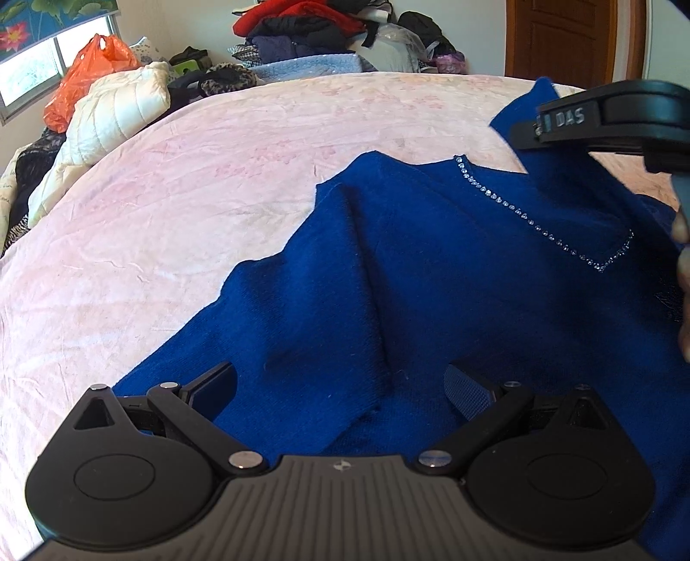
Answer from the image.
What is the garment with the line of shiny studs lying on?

A pale pink bedspread

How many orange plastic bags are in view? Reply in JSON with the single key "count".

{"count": 1}

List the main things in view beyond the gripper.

Blue garment, pink bedspread, orange plastic bag, white quilted item, piles of clothes, window, brown door, handheld tool

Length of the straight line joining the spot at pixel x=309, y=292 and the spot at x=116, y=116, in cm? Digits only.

71.4

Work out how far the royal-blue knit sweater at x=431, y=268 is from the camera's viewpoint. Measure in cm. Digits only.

20.2

